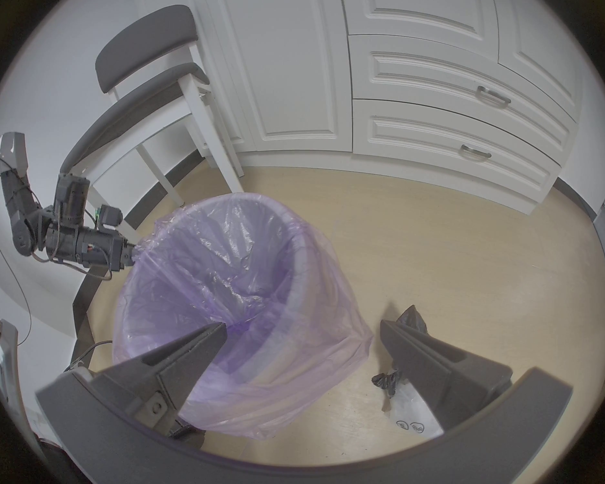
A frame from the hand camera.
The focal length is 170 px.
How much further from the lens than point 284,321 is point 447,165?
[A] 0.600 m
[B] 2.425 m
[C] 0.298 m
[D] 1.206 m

[C]

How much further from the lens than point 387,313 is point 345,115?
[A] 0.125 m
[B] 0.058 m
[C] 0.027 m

[A]

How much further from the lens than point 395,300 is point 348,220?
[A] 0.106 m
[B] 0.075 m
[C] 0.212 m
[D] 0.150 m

[D]

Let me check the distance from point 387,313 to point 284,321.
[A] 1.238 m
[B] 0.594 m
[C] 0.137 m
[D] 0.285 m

[D]

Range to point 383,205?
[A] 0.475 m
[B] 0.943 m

[A]

